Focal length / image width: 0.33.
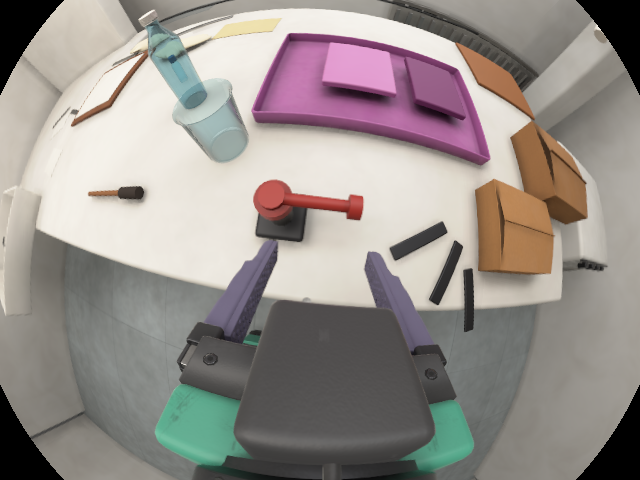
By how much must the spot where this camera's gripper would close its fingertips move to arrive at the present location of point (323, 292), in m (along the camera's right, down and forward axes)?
(0.004, 0.066, 0.143)

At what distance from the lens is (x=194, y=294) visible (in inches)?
40.96

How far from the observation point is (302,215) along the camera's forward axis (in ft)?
1.035

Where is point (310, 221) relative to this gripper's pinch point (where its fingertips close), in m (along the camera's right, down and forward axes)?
(-0.017, -0.041, 0.159)

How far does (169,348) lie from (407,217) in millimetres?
1462

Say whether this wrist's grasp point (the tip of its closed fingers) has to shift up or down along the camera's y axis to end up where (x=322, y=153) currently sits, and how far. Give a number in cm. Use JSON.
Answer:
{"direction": "up", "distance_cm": 16.3}

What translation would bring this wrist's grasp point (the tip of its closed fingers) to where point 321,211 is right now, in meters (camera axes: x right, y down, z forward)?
(0.001, -0.057, 0.162)

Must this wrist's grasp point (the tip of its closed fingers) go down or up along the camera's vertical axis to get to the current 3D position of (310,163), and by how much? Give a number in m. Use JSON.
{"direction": "up", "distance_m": 0.142}

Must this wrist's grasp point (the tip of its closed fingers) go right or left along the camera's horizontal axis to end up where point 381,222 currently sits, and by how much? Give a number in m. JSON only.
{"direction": "right", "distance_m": 0.098}

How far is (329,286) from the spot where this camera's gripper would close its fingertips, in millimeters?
157

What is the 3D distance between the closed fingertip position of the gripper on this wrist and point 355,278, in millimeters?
164

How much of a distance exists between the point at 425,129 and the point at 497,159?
0.740 feet

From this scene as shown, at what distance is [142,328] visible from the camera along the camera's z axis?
98.0cm

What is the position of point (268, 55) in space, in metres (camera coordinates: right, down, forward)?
(-0.135, -0.484, 0.394)

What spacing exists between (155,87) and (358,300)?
0.784 metres

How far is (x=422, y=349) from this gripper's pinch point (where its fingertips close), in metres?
0.110

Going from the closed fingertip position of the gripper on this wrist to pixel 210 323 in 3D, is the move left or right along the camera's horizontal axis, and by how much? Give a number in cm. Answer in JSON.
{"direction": "left", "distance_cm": 4.7}

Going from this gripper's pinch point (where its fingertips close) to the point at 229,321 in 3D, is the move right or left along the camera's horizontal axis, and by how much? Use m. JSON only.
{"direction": "left", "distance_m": 0.040}

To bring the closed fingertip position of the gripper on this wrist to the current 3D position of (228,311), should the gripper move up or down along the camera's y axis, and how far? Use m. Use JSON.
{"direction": "down", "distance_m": 0.019}

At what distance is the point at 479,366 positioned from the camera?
1012mm
